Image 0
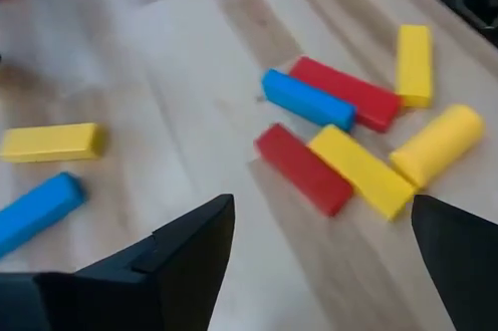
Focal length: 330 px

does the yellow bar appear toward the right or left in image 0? right
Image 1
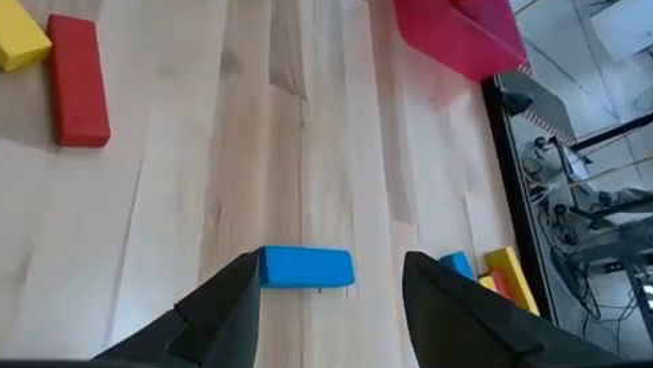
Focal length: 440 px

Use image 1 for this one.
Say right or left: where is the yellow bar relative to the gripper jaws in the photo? right
